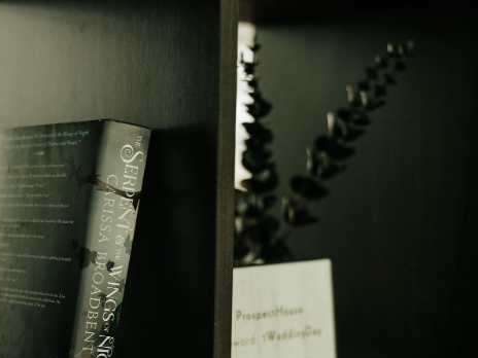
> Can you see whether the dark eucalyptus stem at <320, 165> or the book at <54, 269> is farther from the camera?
the dark eucalyptus stem
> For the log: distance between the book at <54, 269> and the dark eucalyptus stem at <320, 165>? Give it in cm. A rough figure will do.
about 36 centimetres
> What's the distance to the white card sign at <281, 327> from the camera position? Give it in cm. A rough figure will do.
about 86 centimetres
